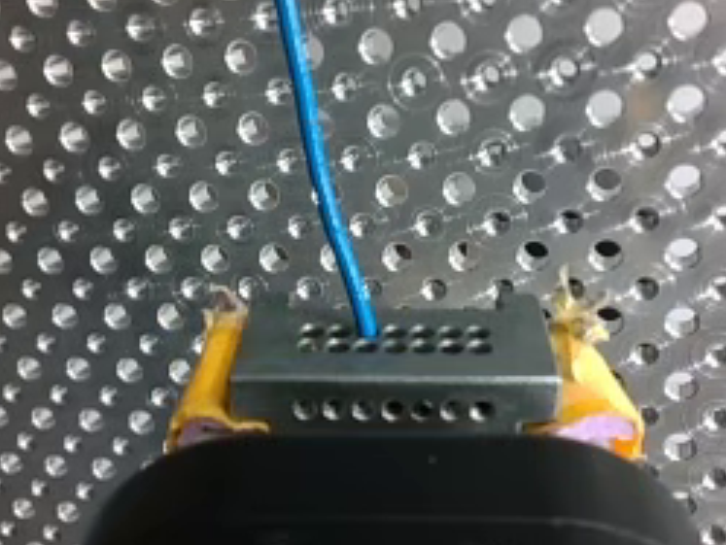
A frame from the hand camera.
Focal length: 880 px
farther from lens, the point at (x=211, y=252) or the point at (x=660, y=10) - the point at (x=211, y=252)
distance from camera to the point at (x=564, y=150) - 23.8 cm
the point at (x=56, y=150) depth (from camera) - 28.5 cm
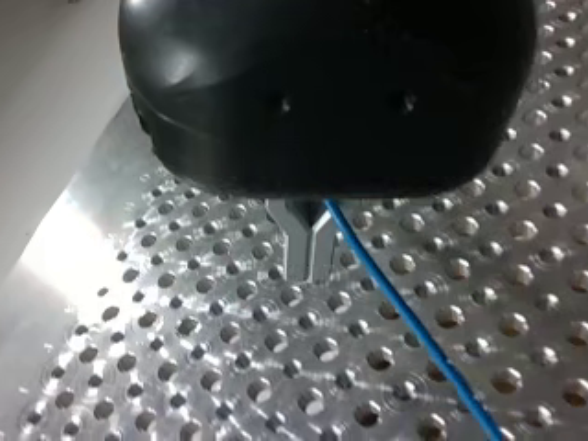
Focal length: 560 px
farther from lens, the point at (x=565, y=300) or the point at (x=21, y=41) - the point at (x=21, y=41)
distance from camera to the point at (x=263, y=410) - 19.0 cm
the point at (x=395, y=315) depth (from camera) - 20.2 cm
